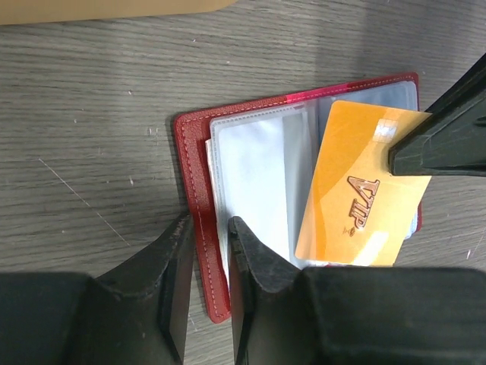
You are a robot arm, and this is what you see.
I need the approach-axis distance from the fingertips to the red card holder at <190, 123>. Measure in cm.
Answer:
2.8cm
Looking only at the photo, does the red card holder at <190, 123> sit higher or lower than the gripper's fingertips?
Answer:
Higher
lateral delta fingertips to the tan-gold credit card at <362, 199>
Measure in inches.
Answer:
Right 3.0in
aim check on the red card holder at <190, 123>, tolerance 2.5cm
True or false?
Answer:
False
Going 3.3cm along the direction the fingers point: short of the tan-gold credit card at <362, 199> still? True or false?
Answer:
False
